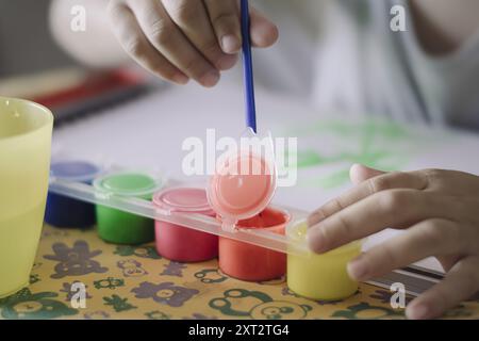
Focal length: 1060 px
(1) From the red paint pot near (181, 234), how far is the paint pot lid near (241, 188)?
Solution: 37 mm
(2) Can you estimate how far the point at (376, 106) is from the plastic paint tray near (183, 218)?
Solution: 275 mm
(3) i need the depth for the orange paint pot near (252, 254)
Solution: 458 mm
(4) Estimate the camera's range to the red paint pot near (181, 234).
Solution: 474 mm
